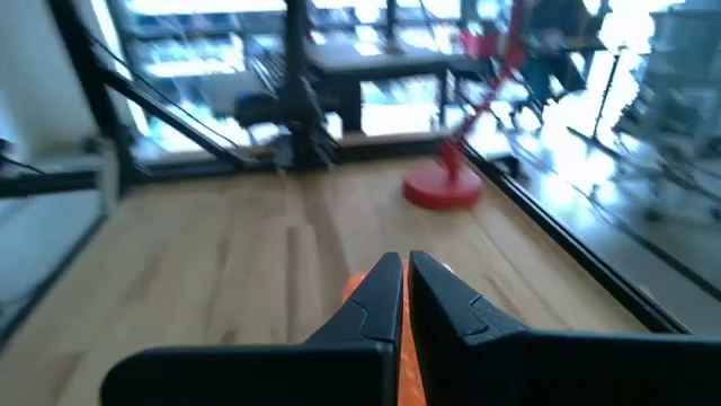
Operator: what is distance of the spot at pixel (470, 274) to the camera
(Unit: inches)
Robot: approx. 19.3 in
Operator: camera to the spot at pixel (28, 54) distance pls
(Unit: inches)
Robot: approx. 110.4 in
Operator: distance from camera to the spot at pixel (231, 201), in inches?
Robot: approx. 26.5 in
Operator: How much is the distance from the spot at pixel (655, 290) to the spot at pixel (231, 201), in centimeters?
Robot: approx. 189.6 cm
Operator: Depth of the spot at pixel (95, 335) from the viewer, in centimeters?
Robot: approx. 41.3 cm
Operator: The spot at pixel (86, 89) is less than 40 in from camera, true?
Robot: yes
